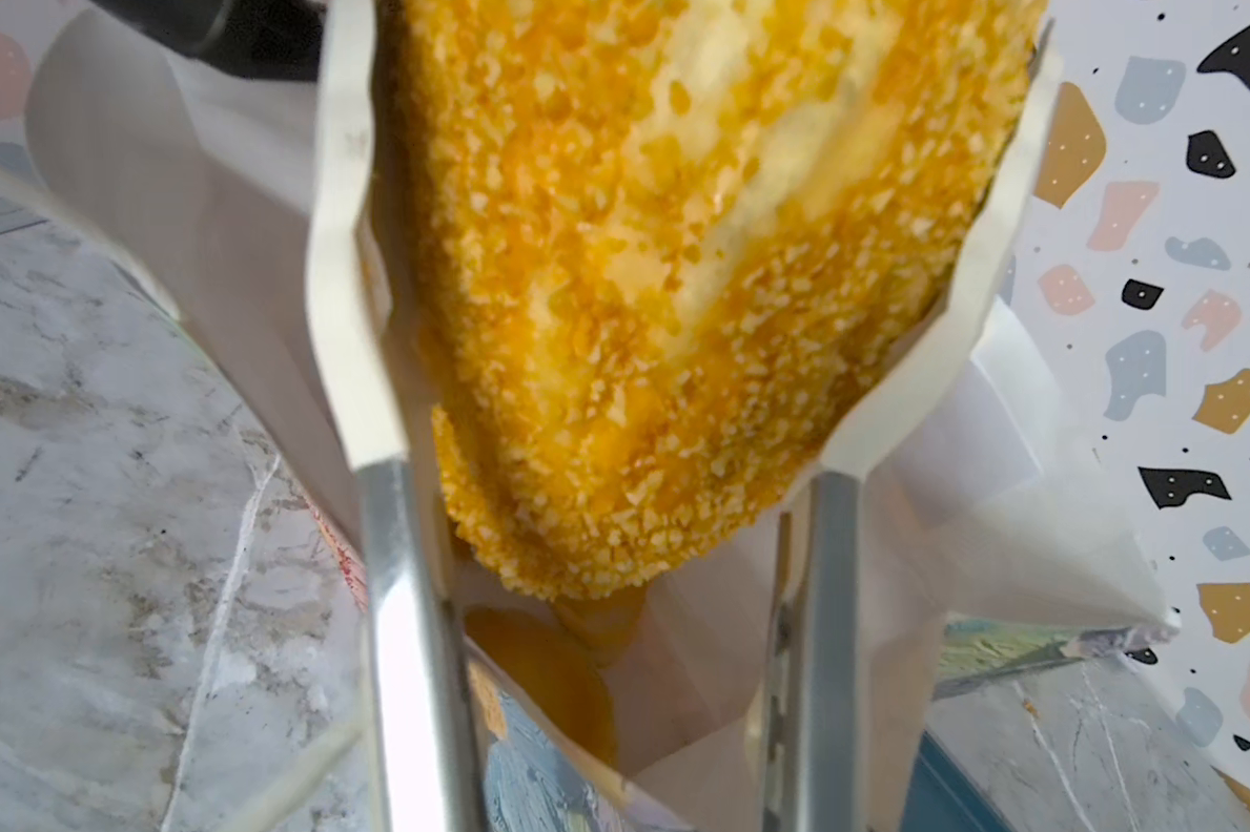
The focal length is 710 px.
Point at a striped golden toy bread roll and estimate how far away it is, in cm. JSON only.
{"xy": [720, 25], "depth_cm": 7.5}
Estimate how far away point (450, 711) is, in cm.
7.0
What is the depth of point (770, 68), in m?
0.076
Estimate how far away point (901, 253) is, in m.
0.091
